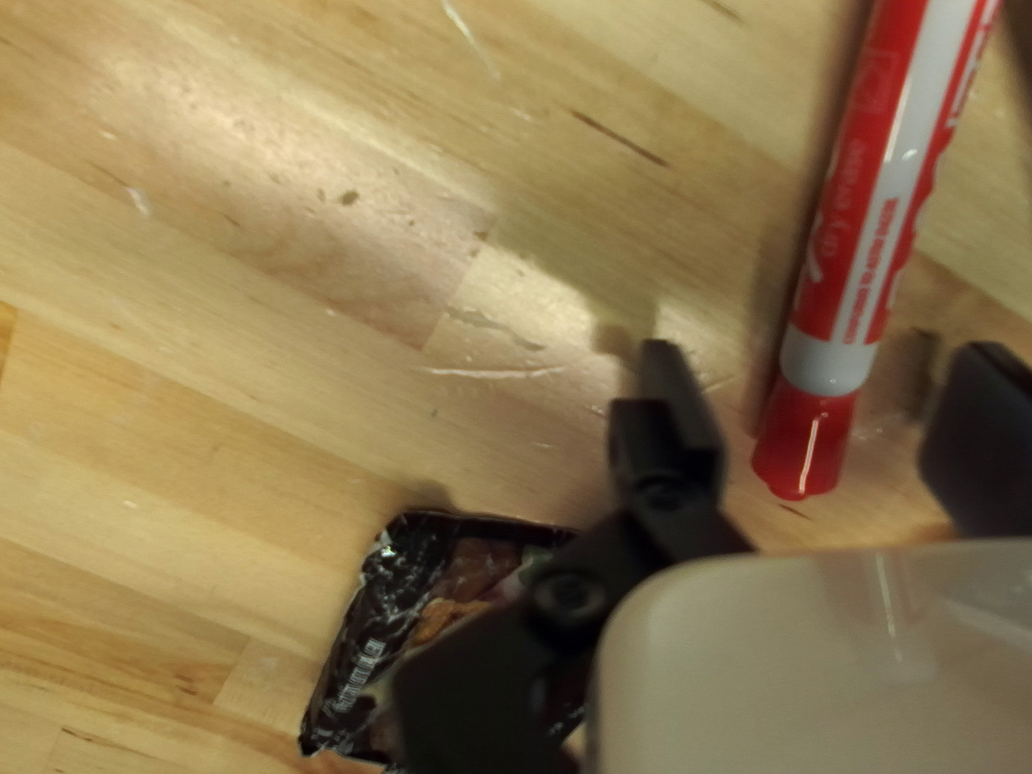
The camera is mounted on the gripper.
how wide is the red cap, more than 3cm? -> no
